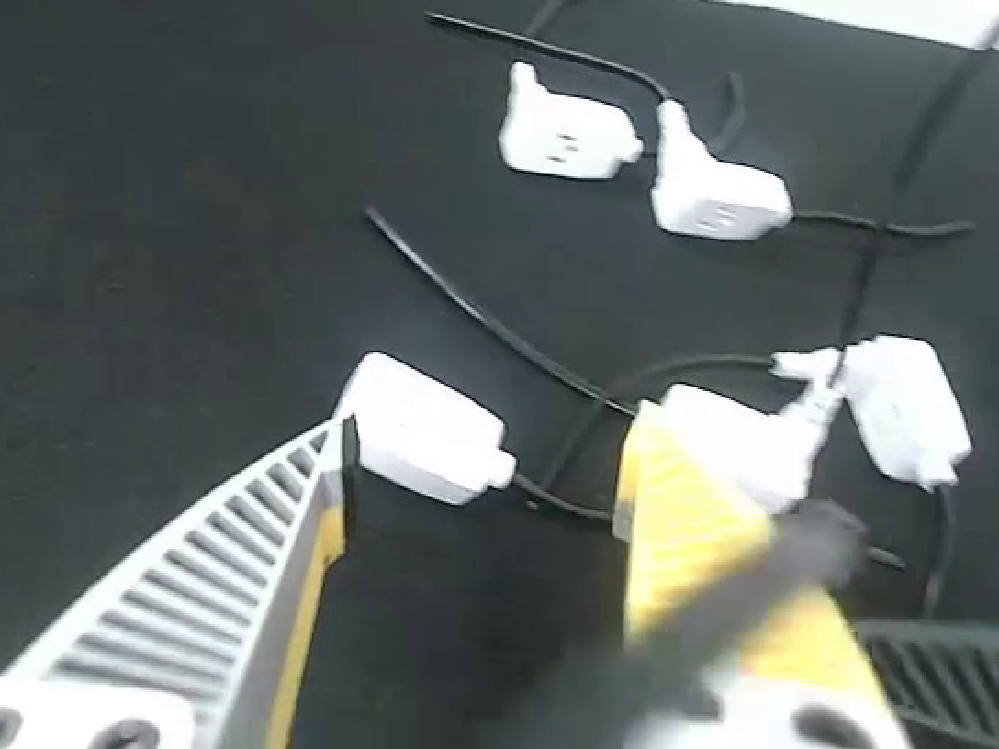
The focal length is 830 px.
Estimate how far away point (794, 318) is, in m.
0.374
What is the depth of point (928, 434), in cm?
31.6
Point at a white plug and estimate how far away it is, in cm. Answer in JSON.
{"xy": [557, 134], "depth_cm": 39.7}
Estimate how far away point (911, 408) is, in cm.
32.0
